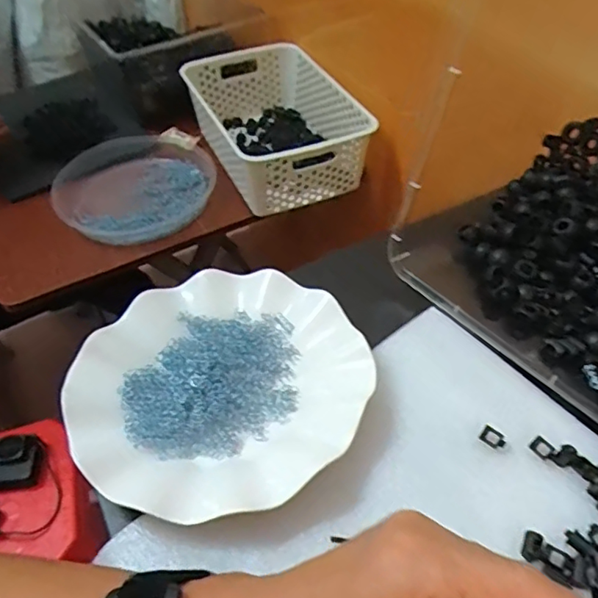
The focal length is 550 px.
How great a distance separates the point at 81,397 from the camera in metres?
0.34

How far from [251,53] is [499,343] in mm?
736

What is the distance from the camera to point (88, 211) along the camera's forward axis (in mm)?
859

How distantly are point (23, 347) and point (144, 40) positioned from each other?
68.6cm

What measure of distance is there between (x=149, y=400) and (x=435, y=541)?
205mm

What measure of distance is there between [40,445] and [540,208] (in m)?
0.77

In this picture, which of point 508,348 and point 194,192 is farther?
point 194,192

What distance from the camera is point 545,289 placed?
0.39 meters

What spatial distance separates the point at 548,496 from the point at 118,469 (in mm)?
242

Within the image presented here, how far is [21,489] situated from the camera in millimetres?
817

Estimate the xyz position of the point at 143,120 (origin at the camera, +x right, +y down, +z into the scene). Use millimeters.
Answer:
(-280, -322, 992)

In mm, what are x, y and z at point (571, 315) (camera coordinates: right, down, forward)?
(186, 11, 377)

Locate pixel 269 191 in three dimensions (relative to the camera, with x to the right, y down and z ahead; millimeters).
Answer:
(-41, -151, 774)

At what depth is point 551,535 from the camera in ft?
0.95

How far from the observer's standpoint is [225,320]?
387mm

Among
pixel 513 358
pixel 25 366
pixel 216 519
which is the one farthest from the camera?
pixel 25 366

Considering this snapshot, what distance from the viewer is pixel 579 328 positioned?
0.37 metres

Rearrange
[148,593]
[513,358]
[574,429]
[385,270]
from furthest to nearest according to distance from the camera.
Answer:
[385,270]
[513,358]
[574,429]
[148,593]

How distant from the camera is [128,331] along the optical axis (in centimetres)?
38.2

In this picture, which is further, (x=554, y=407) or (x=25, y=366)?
(x=25, y=366)

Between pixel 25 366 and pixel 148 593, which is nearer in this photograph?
pixel 148 593

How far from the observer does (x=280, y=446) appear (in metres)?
0.33

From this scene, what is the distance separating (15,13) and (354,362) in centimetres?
143.9
